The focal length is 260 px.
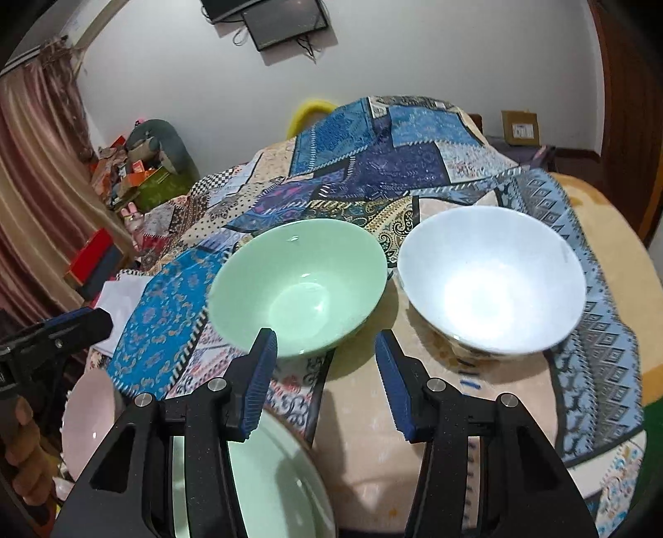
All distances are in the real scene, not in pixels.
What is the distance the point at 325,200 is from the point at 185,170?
62.59 inches

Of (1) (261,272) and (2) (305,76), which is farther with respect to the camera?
(2) (305,76)

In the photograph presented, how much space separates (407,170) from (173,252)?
0.748m

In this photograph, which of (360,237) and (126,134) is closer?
(360,237)

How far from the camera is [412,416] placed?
66 mm

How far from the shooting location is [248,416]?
0.231 ft

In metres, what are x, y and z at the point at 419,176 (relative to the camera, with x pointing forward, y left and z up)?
(0.375, -0.156, 0.161)

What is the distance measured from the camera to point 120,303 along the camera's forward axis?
62.4 cm

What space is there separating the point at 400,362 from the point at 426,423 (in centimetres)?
2.9

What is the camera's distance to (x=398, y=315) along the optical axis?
0.637 ft

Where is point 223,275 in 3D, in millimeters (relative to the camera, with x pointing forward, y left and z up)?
(221, 91, 0)

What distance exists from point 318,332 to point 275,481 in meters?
0.125

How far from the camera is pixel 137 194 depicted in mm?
1185

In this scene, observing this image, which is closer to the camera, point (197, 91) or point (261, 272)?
point (261, 272)

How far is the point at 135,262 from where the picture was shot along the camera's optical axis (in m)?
0.895

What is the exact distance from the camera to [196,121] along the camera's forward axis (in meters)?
1.293

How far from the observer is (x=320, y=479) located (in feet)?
0.364

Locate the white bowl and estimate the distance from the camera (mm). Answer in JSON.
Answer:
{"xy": [493, 277], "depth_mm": 186}
